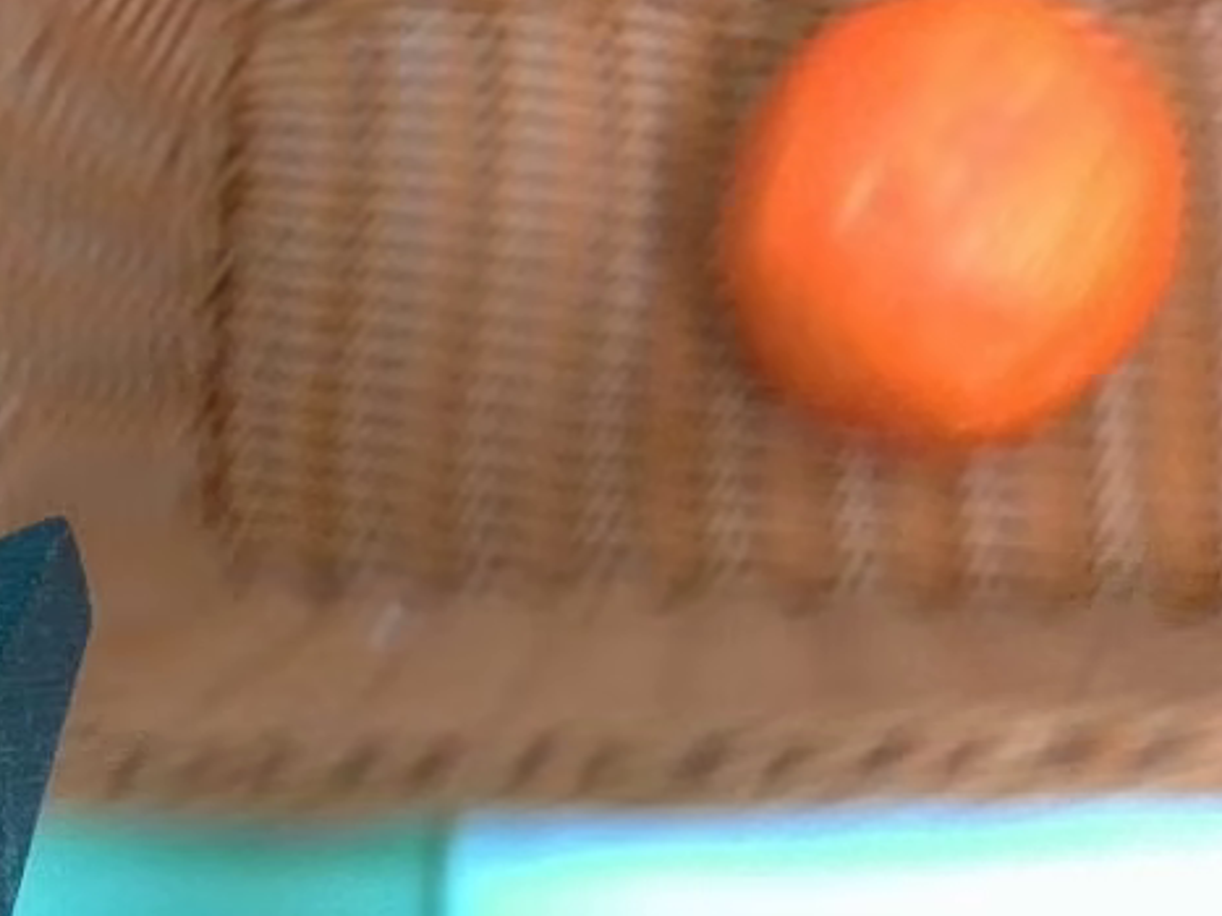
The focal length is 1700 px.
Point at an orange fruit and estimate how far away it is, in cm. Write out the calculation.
Position in the image: (956, 179)
Edge pixels: (740, 157), (1174, 265)
Apparent size = √((1174 - 740)² + (265 - 157)²) = 447 px
True size ≈ 7.6 cm
Distance from the camera = focal length · true size / apparent size = 1700 · 7.6 / 447 = 28.9 cm
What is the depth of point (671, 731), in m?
0.242
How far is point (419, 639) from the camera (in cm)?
30.1
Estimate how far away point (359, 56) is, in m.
0.337
